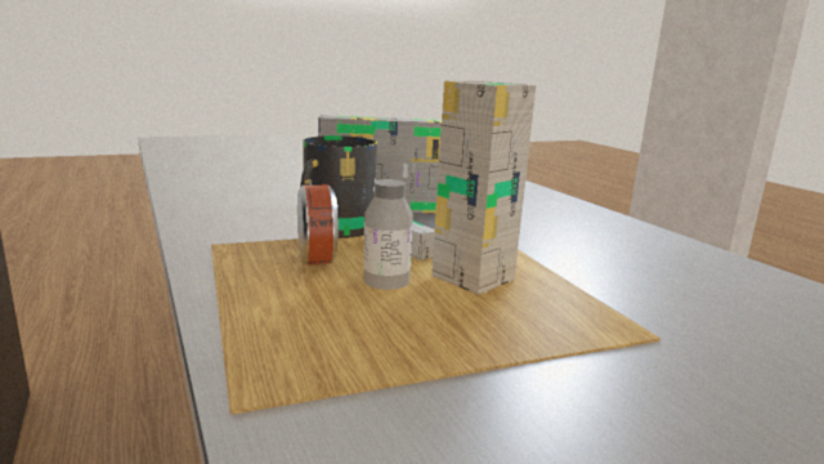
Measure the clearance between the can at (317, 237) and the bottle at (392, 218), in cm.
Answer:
2.9
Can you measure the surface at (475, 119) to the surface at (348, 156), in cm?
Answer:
20.4
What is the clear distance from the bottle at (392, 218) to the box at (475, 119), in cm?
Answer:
2.6
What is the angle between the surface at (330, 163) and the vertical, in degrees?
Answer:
0
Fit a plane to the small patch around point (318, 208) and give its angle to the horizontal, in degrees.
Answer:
49
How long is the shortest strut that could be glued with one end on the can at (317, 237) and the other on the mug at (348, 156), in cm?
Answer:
1.9
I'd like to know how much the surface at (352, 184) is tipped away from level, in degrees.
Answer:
89
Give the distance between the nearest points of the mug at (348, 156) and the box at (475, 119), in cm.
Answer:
14.7
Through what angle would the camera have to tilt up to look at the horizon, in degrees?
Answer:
18
